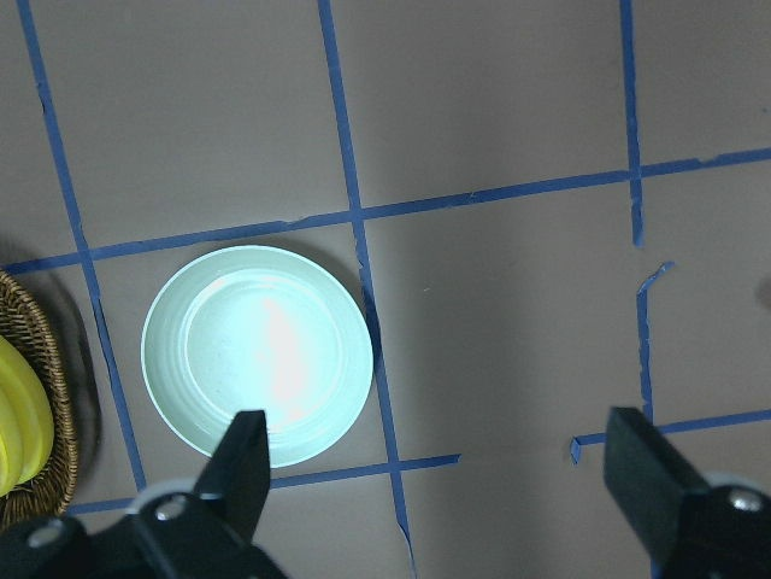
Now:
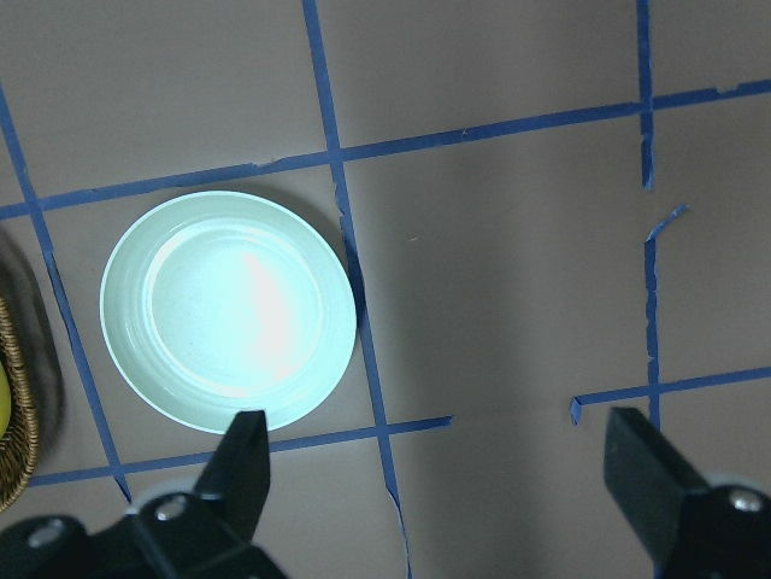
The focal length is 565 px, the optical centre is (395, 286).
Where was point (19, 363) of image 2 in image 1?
[65, 398]
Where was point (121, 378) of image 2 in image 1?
[154, 413]
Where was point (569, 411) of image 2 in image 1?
[569, 451]
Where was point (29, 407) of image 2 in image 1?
[71, 439]
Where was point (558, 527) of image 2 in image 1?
[560, 564]
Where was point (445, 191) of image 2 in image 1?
[454, 247]
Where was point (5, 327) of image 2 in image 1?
[55, 365]
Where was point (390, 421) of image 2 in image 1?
[402, 458]
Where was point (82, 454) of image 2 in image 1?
[115, 484]
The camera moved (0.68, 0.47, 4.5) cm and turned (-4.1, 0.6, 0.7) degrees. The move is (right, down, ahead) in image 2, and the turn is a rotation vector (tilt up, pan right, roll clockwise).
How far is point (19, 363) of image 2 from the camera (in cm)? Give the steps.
In image 1: (65, 398)
Lens distortion: small
Without the rotation = (65, 398) rotated by (4.1, -0.6, -0.7) degrees = (62, 361)
Parallax in x = 62 − 19 = 43 px
Pixels from centre = 62 − 395 = -333 px
Depth = (focal length × move right − pixels from centre × move ahead) ÷ parallax = (565 × 0.68 − (-333) × 4.5) ÷ 43 = (384.2 − (-1498.5)) ÷ 43 = 1882.7 ÷ 43 = 43.8 cm
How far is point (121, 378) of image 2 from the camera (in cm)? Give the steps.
In image 1: (154, 413)
Lens distortion: small
Without the rotation = (154, 413) rotated by (4.1, -0.6, -0.7) degrees = (152, 375)
Parallax in x = 152 − 121 = 31 px
Pixels from centre = 152 − 395 = -243 px
Depth = (focal length × move right − pixels from centre × move ahead) ÷ parallax = (565 × 0.68 − (-243) × 4.5) ÷ 31 = (384.2 − (-1093.5)) ÷ 31 = 1477.7 ÷ 31 = 47.7 cm
